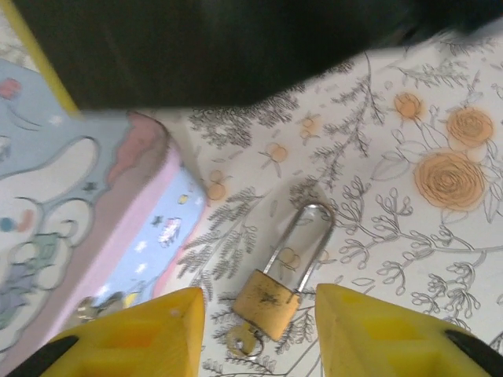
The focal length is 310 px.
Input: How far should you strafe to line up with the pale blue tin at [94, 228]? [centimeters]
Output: Left 6.3cm.
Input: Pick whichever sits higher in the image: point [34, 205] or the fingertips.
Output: Point [34, 205].
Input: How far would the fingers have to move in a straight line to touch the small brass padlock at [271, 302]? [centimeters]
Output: Roughly 6.9cm.
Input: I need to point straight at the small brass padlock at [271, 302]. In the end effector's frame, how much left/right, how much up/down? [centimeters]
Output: Right 0.7cm; down 5.0cm.
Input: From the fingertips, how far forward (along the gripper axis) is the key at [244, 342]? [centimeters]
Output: Roughly 4.2cm.
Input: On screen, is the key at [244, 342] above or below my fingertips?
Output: Below.
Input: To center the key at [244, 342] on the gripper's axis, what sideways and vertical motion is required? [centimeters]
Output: Left 0.7cm; down 7.3cm.
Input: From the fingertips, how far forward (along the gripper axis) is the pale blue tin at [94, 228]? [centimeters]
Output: Roughly 2.9cm.
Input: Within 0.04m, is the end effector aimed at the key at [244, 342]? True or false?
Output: False.
